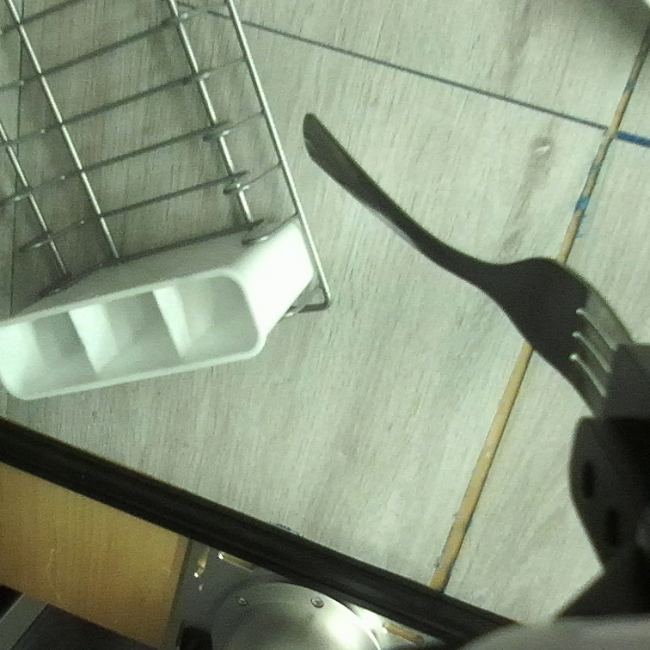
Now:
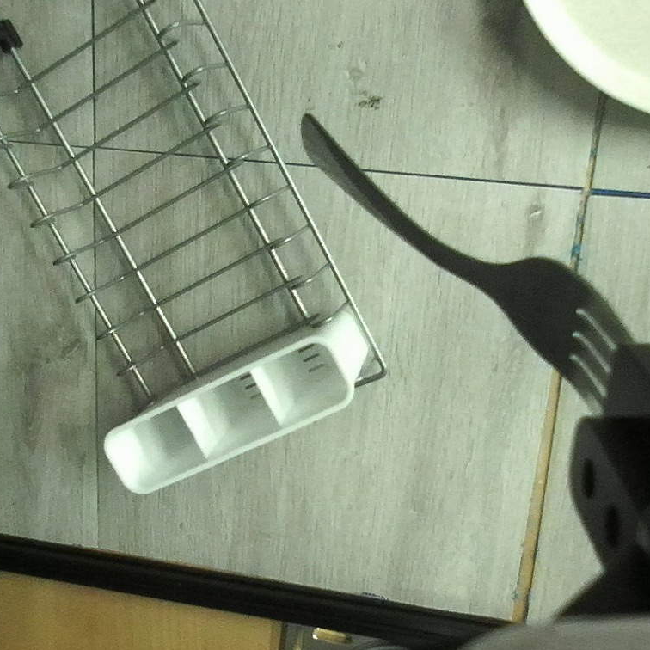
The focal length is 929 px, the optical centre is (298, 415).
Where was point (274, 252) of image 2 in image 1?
[222, 136]
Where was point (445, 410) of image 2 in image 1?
[395, 355]
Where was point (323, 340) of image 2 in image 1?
[240, 272]
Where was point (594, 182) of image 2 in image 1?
[622, 123]
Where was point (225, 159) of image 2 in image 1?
[175, 7]
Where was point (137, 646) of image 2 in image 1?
[40, 522]
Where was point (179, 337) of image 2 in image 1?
[105, 213]
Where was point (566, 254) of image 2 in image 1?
[568, 208]
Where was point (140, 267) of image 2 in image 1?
[67, 122]
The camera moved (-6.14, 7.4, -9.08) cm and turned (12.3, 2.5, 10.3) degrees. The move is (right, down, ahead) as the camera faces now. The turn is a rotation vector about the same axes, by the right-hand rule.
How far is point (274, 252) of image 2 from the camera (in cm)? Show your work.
Match in image 1: (222, 136)
Lens distortion: small
With the camera's turn undone = (222, 136) rotated by (-12.3, -2.5, -10.3) degrees = (155, 362)
Disparity in x = 155 - 274 = -119 px
Pixels from centre = 155 - 298 = -143 px
Depth = (focal length * move right - pixels from centre * move ahead) / disparity = (929 * (-6.14) - (-143) * (-9.08)) / (-119) = (-5704.06 - 1298.44) / (-119) = -7002.5 / (-119) = 58.8 cm
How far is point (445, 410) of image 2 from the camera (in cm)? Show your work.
Match in image 1: (395, 355)
Lens distortion: small
With the camera's turn undone = (395, 355) rotated by (-12.3, -2.5, -10.3) degrees = (360, 541)
Disparity in y = 541 - 410 = 131 px
Pixels from centre = 541 - 415 = 126 px
Depth = (focal length * move down - pixels from centre * move ahead) / disparity = (929 * 7.4 - 126 * (-9.08)) / 131 = (6874.6 - (-1144.08)) / 131 = 8018.68 / 131 = 61.2 cm
